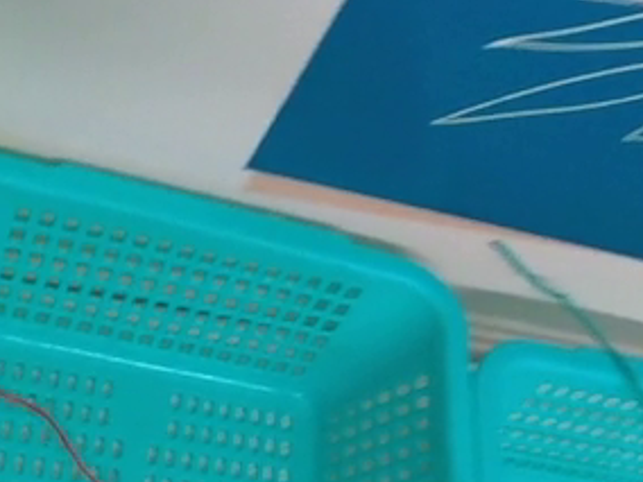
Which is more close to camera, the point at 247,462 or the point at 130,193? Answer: The point at 130,193.
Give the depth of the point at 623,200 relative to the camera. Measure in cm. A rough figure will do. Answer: Approx. 42 centimetres.
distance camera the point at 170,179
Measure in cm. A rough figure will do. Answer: Approx. 40 centimetres.
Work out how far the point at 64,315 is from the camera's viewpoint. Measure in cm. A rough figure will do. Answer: Approx. 43 centimetres.
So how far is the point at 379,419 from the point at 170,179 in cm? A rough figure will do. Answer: Approx. 16 centimetres.
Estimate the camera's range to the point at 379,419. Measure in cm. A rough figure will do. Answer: Approx. 44 centimetres.
